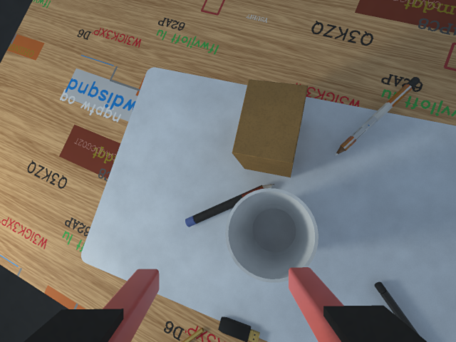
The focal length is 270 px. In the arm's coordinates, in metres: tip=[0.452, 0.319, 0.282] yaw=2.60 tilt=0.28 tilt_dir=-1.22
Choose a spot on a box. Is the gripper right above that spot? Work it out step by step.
Box: pixel (269, 127)
Spot straight below the gripper: (255, 246)
Offset right in the image ≈ 0.025 m
Offset up in the image ≈ 0.127 m
Image right, in the arm's axes = (cos(yaw), sin(yaw)) = (cos(2.60), sin(2.60)) = (-0.857, 0.516)
Image up, in the arm's axes = (-sin(yaw), cos(yaw)) = (-0.516, -0.857)
Move = offset right × image right + offset up × image up = 0.025 × (-0.857, 0.516) + 0.127 × (-0.516, -0.857) = (-0.087, -0.096) m
Goal = tip + move = (0.452, 0.319) + (-0.087, -0.096) = (0.365, 0.223) m
Length of the move = √((-0.087)² + (-0.096)²) = 0.130 m
Lined up (within 0.02 m)? 0.130 ≥ 0.02, so no
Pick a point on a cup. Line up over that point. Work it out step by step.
Cup: pixel (271, 234)
Spot straight below the gripper: (255, 246)
Offset right in the image ≈ 0.019 m
Offset up in the image ≈ 0.014 m
Image right, in the arm's axes = (cos(yaw), sin(yaw)) = (cos(2.60), sin(2.60)) = (-0.857, 0.516)
Image up, in the arm's axes = (-sin(yaw), cos(yaw)) = (-0.516, -0.857)
Move = offset right × image right + offset up × image up = 0.019 × (-0.857, 0.516) + 0.014 × (-0.516, -0.857) = (-0.024, -0.002) m
Goal = tip + move = (0.452, 0.319) + (-0.024, -0.002) = (0.428, 0.317) m
Length of the move = √((-0.024)² + (-0.002)²) = 0.024 m
Already lined up (within 0.02 m)? 0.024 ≥ 0.02, so no
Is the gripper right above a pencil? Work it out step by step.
Pencil: pixel (392, 304)
Spot straight below the gripper: (255, 246)
Offset right in the image ≈ 0.152 m
Offset up in the image ≈ -0.062 m
Image right, in the arm's axes = (cos(yaw), sin(yaw)) = (cos(2.60), sin(2.60)) = (-0.857, 0.516)
Image up, in the arm's axes = (-sin(yaw), cos(yaw)) = (-0.516, -0.857)
Move = offset right × image right + offset up × image up = 0.152 × (-0.857, 0.516) + (-0.062) × (-0.516, -0.857) = (-0.098, 0.132) m
Goal = tip + move = (0.452, 0.319) + (-0.098, 0.132) = (0.354, 0.451) m
Length of the move = √((-0.098)² + 0.132²) = 0.164 m
Lined up (within 0.02 m)? 0.164 ≥ 0.02, so no
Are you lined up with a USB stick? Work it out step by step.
USB stick: pixel (238, 330)
Spot straight below the gripper: (255, 246)
Offset right in the image ≈ -0.024 m
Offset up in the image ≈ -0.101 m
Image right, in the arm's axes = (cos(yaw), sin(yaw)) = (cos(2.60), sin(2.60)) = (-0.857, 0.516)
Image up, in the arm's axes = (-sin(yaw), cos(yaw)) = (-0.516, -0.857)
Move = offset right × image right + offset up × image up = -0.024 × (-0.857, 0.516) + (-0.101) × (-0.516, -0.857) = (0.073, 0.074) m
Goal = tip + move = (0.452, 0.319) + (0.073, 0.074) = (0.525, 0.393) m
Length of the move = √(0.073² + 0.074²) = 0.104 m
Lined up (within 0.02 m)? 0.104 ≥ 0.02, so no
